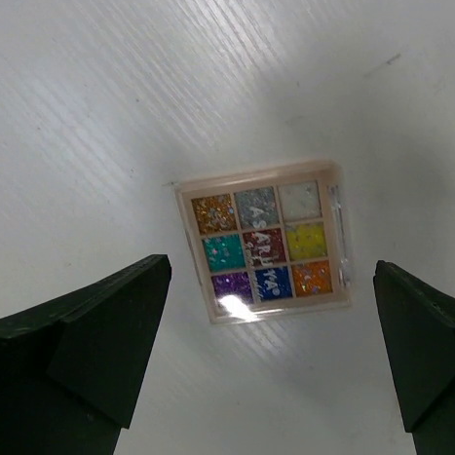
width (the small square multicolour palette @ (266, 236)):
7.2 cm
